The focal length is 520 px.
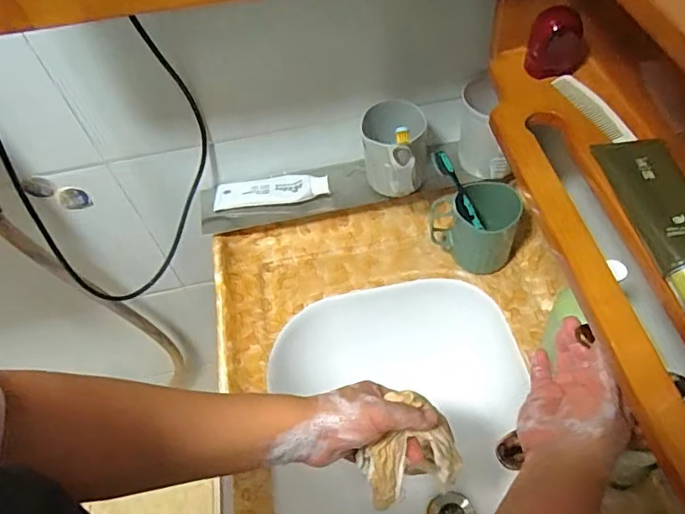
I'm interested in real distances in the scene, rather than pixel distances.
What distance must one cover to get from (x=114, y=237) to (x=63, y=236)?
6.9cm

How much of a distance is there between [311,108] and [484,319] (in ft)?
1.265

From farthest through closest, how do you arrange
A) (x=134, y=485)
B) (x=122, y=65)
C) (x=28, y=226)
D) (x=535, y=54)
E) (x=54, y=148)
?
(x=28, y=226) → (x=54, y=148) → (x=122, y=65) → (x=535, y=54) → (x=134, y=485)

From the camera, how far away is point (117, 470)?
0.387 metres

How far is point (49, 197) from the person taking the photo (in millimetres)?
740

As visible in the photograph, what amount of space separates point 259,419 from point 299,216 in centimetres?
43.3

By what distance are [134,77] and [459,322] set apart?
0.524 meters

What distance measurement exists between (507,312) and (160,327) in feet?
1.941

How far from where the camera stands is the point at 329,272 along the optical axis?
850mm

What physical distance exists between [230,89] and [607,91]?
0.461 meters

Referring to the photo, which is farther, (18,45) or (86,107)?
(86,107)

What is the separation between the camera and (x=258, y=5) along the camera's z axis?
0.569 meters

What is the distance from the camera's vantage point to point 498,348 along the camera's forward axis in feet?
2.331

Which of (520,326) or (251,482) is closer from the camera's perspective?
(251,482)

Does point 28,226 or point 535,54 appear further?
point 28,226

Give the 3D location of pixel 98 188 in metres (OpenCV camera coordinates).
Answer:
(-0.343, -0.096, 0.749)

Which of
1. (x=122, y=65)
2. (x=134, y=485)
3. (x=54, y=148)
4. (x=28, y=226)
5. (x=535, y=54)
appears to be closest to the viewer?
(x=134, y=485)

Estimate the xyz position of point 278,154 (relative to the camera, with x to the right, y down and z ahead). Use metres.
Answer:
(-0.096, -0.154, 0.793)

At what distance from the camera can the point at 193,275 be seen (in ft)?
2.977

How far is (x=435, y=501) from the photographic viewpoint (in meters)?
0.681

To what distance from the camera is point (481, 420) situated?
0.720m

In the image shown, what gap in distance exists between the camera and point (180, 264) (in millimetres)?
884

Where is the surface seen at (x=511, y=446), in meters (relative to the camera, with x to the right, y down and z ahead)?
(0.145, 0.162, 0.444)
